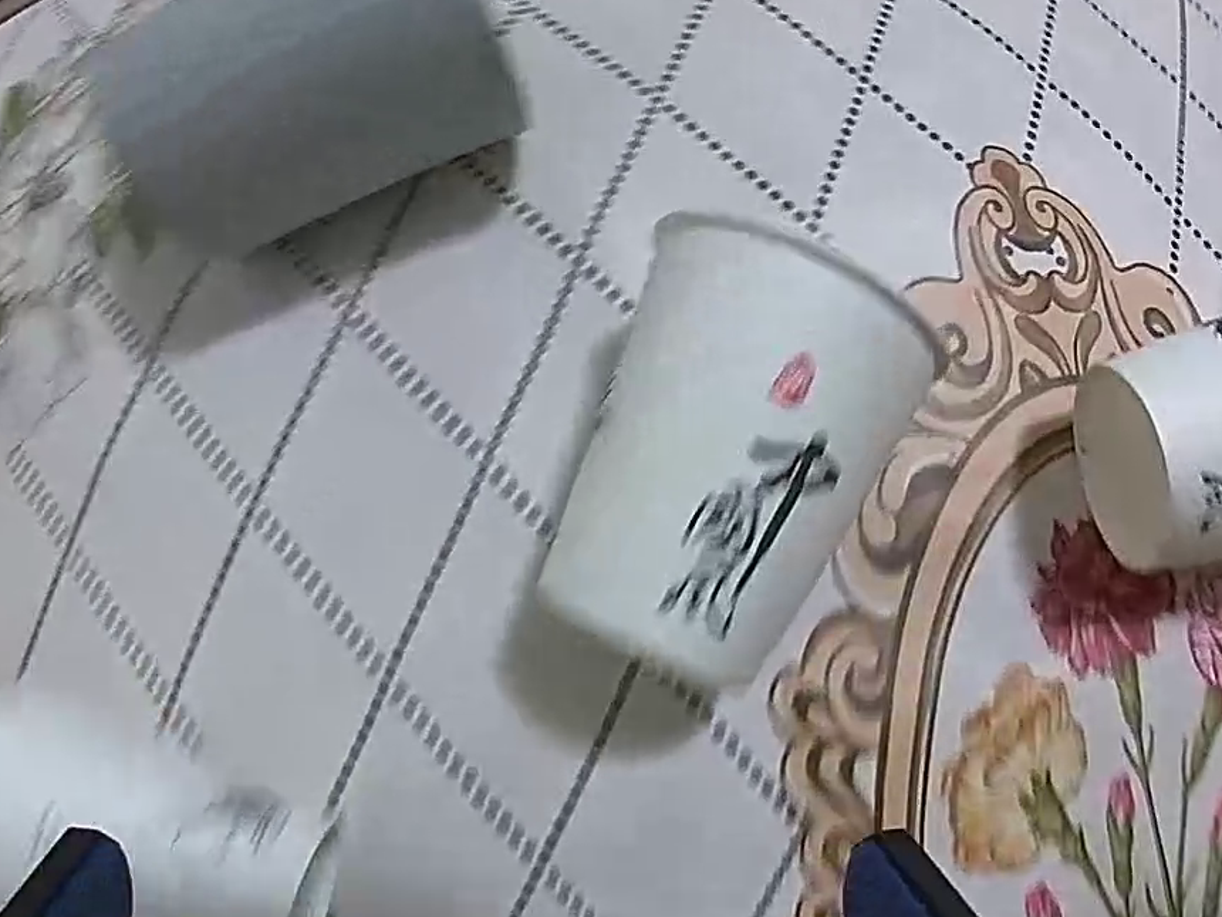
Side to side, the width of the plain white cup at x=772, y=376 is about 6 cm.
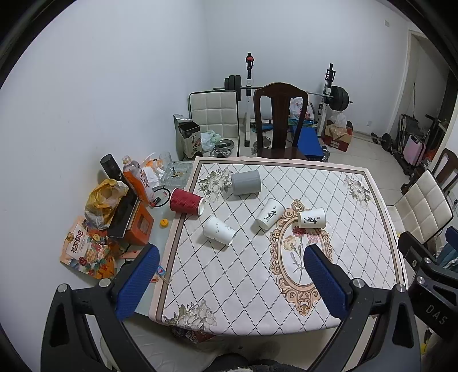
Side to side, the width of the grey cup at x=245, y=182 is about 10 cm.
